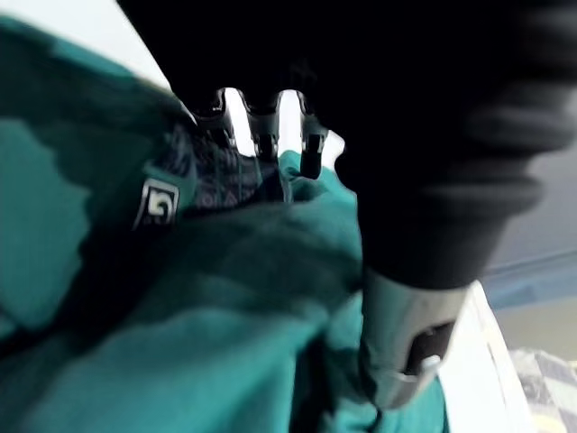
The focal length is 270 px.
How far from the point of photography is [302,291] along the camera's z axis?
105 mm

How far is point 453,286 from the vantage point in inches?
2.77

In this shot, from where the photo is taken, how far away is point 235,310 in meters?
0.093

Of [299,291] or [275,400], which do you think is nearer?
[275,400]

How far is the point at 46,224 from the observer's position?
0.084 m

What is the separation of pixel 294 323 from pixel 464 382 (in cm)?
27.2

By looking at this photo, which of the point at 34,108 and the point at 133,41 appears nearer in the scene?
the point at 34,108

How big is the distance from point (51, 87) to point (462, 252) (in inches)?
5.37

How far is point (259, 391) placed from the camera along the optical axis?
3.07 inches

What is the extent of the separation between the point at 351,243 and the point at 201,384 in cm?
8.2

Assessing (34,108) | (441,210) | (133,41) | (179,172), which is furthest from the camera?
(133,41)

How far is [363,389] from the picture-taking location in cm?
9.4

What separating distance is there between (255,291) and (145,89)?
0.330 ft

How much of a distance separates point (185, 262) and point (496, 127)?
0.347 ft

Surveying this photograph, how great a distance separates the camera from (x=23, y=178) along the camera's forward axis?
0.259ft

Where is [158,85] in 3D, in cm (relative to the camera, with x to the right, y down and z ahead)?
(-6.6, -6.6, 13.0)

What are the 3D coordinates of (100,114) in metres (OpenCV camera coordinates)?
(-0.073, -0.041, 0.102)

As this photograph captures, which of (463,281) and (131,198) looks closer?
(463,281)

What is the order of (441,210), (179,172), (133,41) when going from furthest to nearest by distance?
(133,41) > (179,172) > (441,210)

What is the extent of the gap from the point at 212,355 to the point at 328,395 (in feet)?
0.146

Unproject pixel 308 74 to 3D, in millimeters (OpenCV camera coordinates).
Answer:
(3, -38, 70)

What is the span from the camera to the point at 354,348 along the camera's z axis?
0.326 feet

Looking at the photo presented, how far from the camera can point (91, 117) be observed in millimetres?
99
